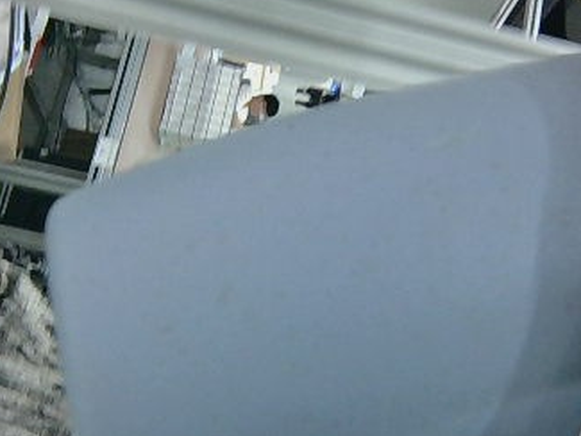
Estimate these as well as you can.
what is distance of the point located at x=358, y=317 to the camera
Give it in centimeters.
18.6
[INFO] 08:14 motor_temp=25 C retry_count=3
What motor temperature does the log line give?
25 C
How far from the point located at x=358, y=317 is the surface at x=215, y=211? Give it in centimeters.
4.3
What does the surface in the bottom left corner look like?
It has a mottled, fuzzy-looking pattern of light and dark patches.
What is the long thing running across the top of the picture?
It is a pale grey bar or rail that looks like part of a frame.
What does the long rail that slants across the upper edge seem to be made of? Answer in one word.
Metal
